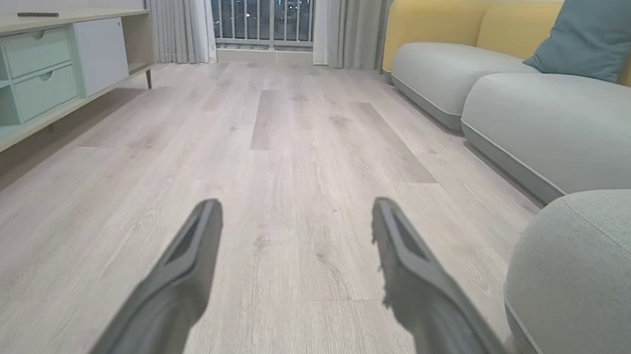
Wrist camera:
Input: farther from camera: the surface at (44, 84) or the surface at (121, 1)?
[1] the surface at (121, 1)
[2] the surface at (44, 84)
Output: 1
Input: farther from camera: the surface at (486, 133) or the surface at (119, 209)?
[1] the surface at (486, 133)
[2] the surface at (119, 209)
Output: 1
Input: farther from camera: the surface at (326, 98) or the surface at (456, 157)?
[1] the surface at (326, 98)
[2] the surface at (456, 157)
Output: 1
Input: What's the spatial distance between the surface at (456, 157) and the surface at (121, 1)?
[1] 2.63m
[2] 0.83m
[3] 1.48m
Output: 1
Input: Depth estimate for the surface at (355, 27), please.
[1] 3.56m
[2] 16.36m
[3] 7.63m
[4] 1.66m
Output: 1
